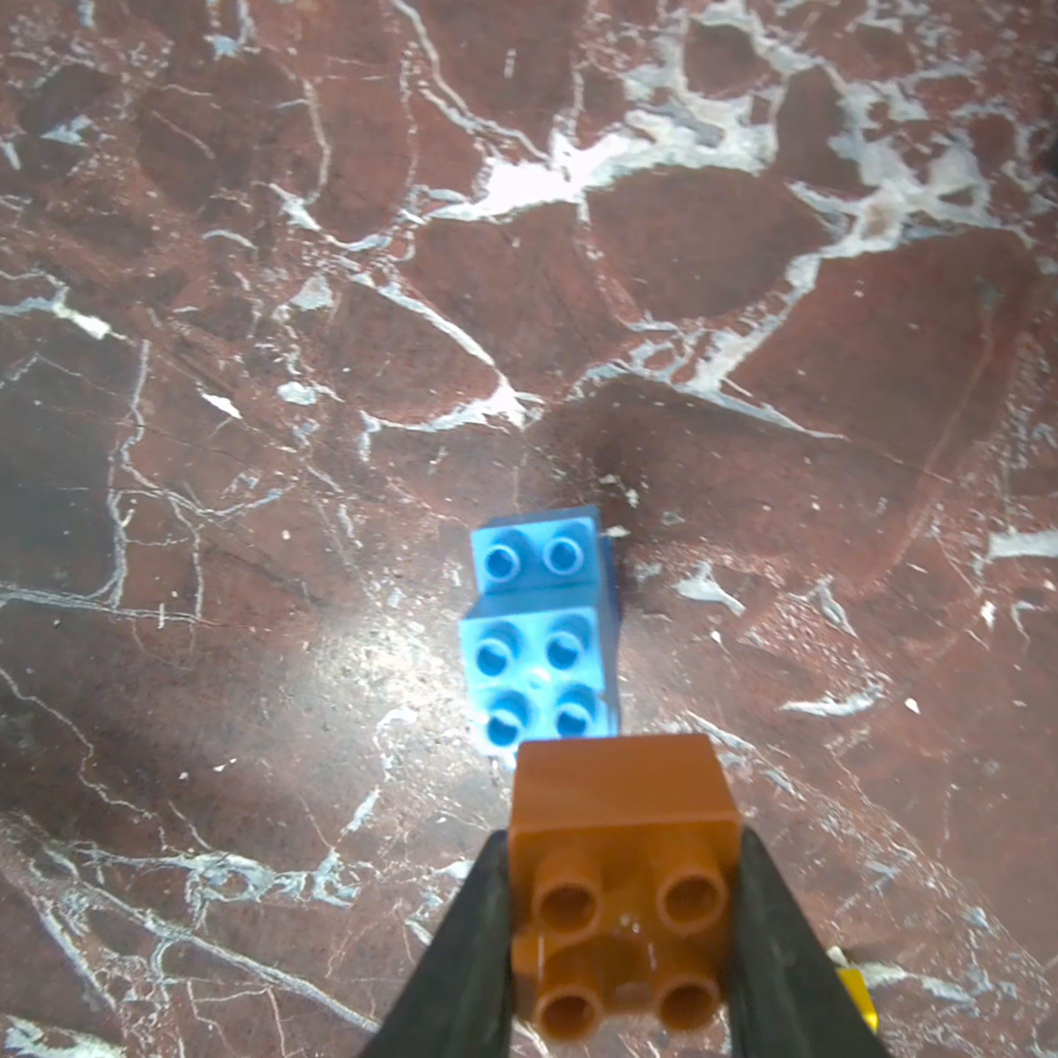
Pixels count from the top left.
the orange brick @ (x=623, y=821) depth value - 0.078 metres
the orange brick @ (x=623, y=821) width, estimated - 0.030 metres
